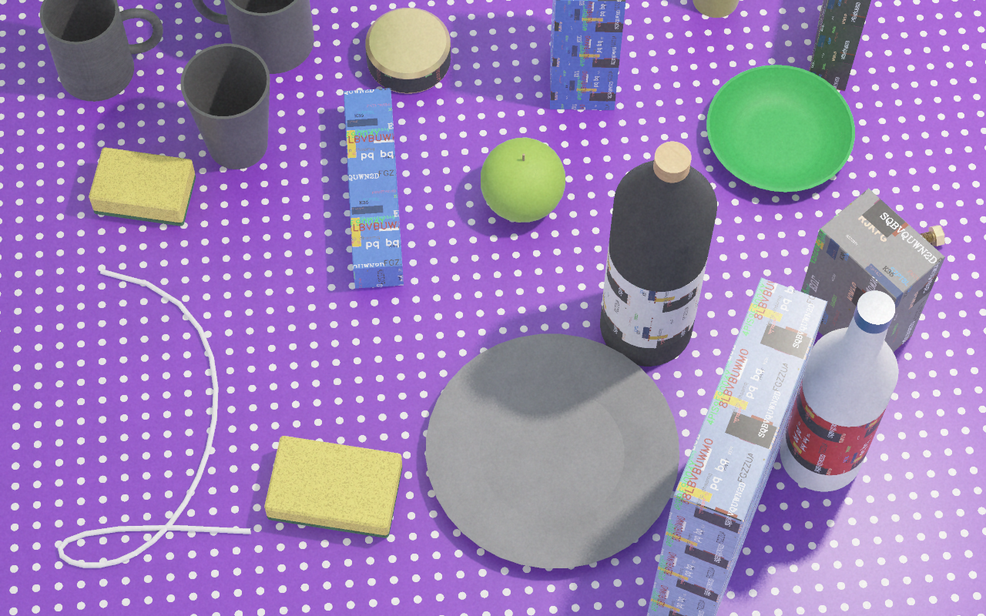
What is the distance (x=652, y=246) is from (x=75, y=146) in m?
0.639

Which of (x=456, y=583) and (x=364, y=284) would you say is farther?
(x=364, y=284)

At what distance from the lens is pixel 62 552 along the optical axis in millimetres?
1873

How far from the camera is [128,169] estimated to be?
6.618ft

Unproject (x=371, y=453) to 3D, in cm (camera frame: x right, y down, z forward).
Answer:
(-11.0, 13.2, 189.2)

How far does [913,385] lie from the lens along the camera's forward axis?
6.414 feet

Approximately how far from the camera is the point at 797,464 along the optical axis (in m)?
1.882

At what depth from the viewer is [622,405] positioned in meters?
1.935

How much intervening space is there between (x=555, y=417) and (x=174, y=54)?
55.3cm

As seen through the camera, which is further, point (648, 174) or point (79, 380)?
point (79, 380)

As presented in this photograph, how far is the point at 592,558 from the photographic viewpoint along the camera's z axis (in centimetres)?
186.1

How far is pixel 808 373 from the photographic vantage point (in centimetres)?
175.7

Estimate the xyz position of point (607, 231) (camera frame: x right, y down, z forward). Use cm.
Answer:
(11.1, -7.4, 202.7)

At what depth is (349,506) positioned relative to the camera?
1.869 meters

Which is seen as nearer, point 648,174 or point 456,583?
point 648,174

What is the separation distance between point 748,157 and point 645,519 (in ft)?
1.314

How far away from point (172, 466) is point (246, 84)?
0.383 meters
